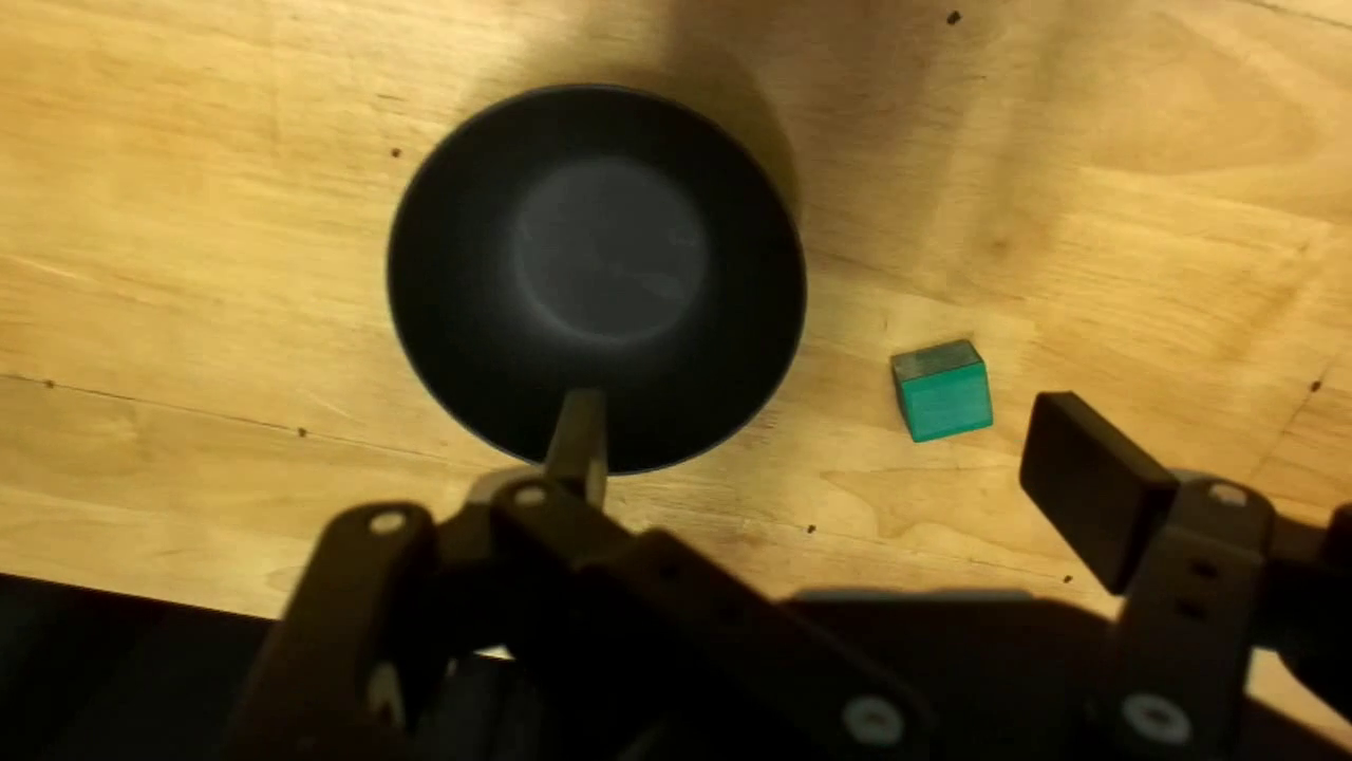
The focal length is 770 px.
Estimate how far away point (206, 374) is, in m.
0.424
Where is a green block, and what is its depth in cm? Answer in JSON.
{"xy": [945, 404], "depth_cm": 39.6}
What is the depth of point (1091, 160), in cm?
35.2
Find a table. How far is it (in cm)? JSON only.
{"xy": [158, 211], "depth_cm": 38.0}
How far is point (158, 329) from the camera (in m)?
0.412
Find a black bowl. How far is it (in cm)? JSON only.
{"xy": [613, 254], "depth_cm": 38.0}
